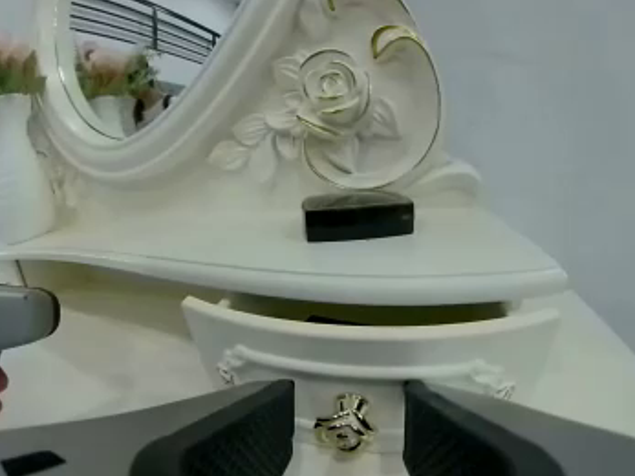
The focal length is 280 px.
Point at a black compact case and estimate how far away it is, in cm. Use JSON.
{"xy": [359, 215], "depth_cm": 15.2}
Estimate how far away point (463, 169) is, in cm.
20.9
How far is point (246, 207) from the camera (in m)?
0.257
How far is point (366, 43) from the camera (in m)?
0.190
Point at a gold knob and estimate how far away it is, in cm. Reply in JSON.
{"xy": [344, 423], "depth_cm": 10.4}
